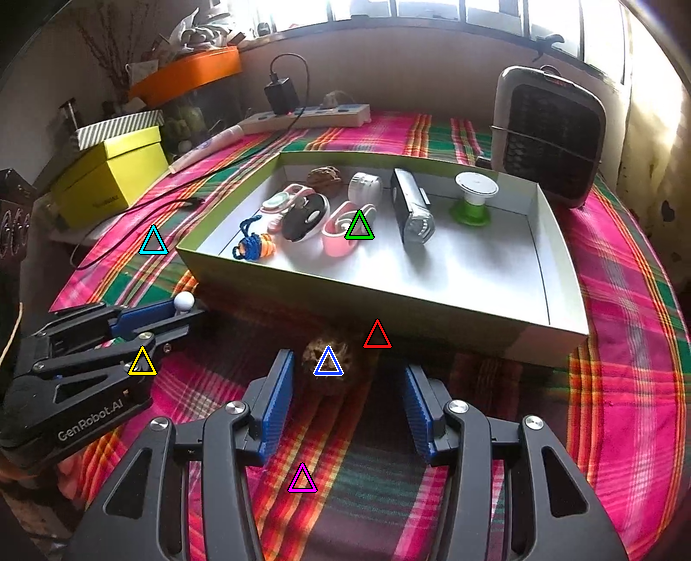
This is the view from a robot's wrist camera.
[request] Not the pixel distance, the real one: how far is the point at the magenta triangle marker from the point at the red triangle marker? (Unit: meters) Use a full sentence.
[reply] distance from the point at the magenta triangle marker to the point at the red triangle marker is roughly 0.081 m
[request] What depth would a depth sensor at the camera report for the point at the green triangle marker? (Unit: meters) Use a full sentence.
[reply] The distance between the lens and the point at the green triangle marker is 0.175 m.
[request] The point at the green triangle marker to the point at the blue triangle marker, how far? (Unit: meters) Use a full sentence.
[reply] The direct distance between the point at the green triangle marker and the point at the blue triangle marker works out to 0.101 m.
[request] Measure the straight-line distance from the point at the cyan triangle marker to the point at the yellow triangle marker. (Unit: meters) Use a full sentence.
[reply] distance from the point at the cyan triangle marker to the point at the yellow triangle marker is roughly 0.206 m
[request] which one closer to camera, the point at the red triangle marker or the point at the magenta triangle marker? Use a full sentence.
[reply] Looking at the point at the red triangle marker and the point at the magenta triangle marker, the camera sits closer to the point at the magenta triangle marker.
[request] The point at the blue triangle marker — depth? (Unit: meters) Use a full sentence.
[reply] The range from the camera to the point at the blue triangle marker is 0.109 m.
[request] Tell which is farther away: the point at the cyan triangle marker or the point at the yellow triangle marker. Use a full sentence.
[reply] Given the point at the cyan triangle marker and the point at the yellow triangle marker, the farther one from the lens is the point at the cyan triangle marker.
